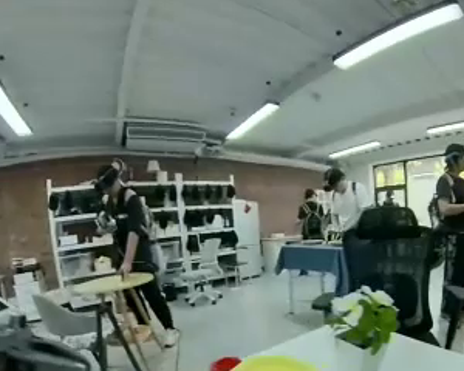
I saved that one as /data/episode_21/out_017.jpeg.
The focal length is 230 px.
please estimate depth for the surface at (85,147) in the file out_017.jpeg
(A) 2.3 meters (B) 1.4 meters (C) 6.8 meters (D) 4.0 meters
D
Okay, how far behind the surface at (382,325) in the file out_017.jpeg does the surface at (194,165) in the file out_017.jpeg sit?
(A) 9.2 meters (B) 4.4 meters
B
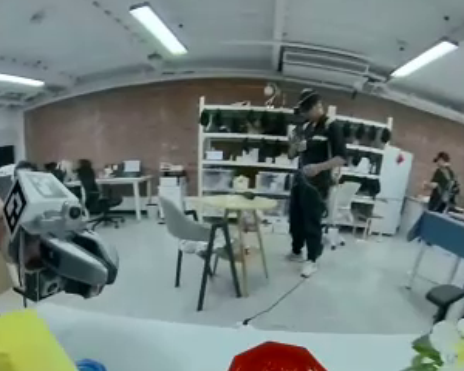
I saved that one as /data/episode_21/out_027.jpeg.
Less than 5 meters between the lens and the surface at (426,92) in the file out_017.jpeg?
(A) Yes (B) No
A
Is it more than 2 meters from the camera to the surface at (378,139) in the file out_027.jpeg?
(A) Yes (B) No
A
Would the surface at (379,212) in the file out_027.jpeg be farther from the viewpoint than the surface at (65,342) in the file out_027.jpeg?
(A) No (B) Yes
B
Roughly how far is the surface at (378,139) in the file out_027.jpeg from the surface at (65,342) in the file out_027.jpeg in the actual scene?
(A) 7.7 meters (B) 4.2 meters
B
